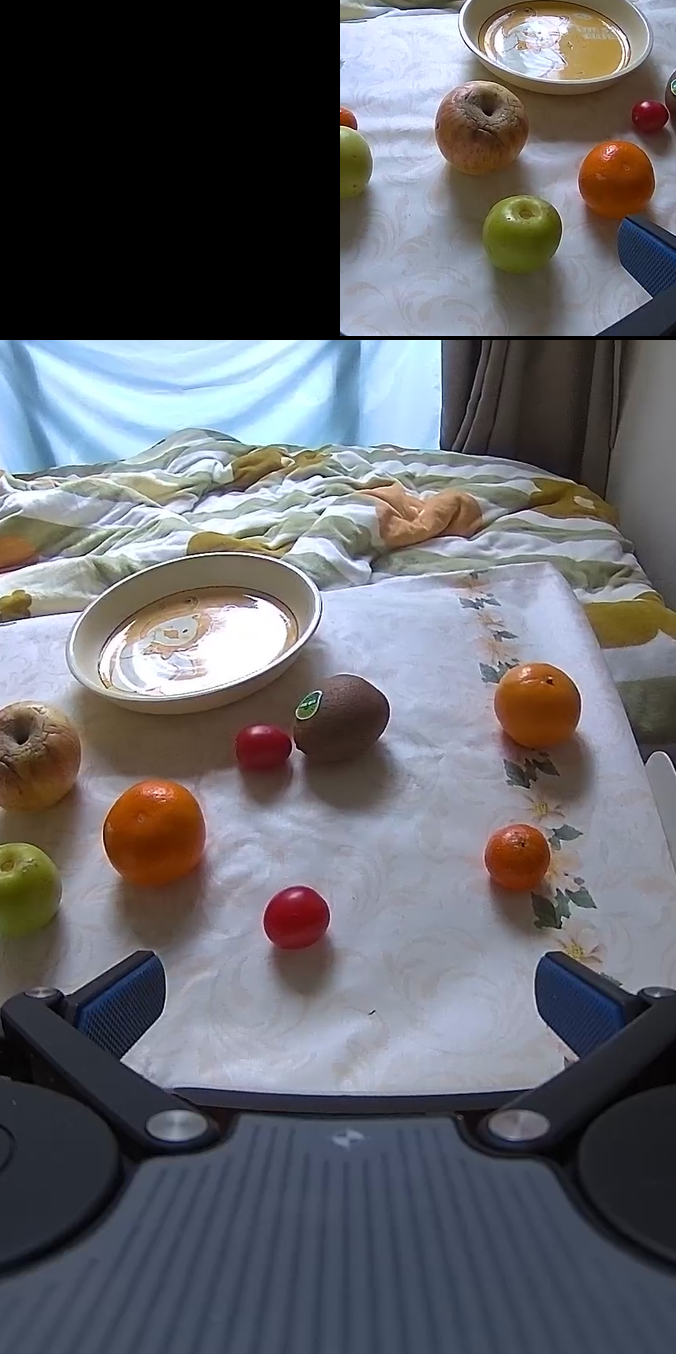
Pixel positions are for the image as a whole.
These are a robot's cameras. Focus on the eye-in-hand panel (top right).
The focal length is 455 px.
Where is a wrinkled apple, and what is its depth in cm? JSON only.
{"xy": [481, 127], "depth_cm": 31.3}
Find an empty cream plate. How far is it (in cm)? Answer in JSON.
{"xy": [556, 43], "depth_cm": 45.8}
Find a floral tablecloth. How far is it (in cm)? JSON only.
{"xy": [410, 276], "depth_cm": 29.2}
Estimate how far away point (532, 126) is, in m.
0.387
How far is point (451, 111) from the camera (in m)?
0.321
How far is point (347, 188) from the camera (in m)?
0.320
